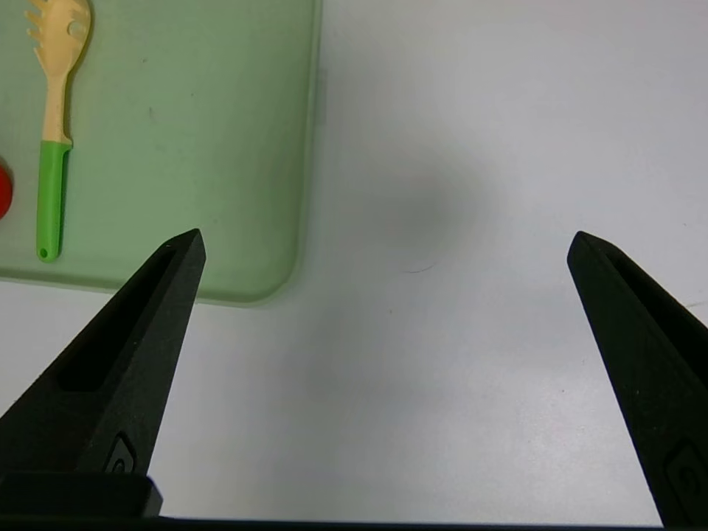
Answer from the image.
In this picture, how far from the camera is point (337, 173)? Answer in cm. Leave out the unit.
27.9
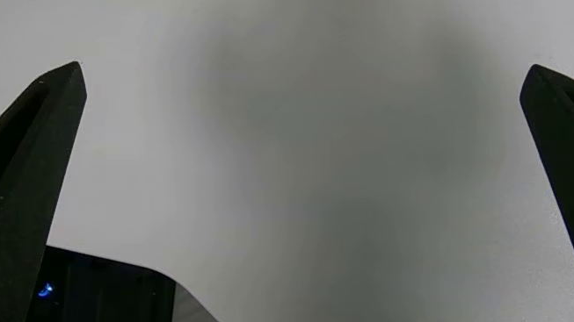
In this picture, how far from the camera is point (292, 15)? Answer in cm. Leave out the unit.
23.8
